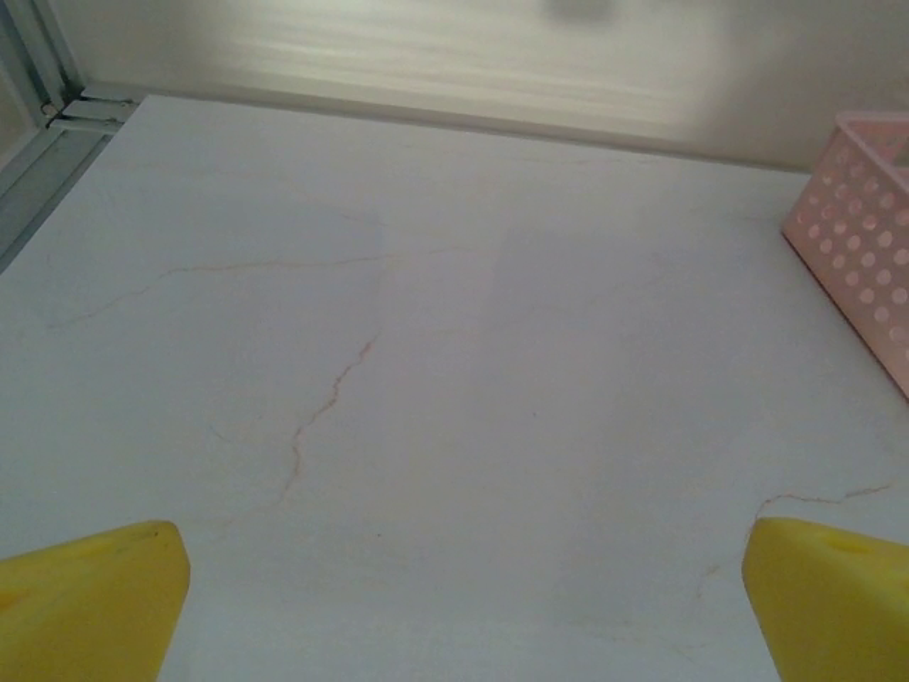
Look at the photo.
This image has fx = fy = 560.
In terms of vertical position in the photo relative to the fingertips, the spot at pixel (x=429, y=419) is further up.
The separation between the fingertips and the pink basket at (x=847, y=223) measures 0.356 m.
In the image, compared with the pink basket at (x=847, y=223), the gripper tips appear lower.
